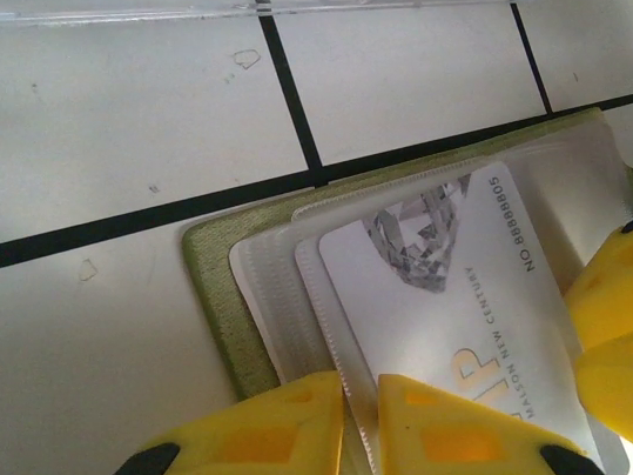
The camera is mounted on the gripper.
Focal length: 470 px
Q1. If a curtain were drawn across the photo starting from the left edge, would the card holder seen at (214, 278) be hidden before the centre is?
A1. yes

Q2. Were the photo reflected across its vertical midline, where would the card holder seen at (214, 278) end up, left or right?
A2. right

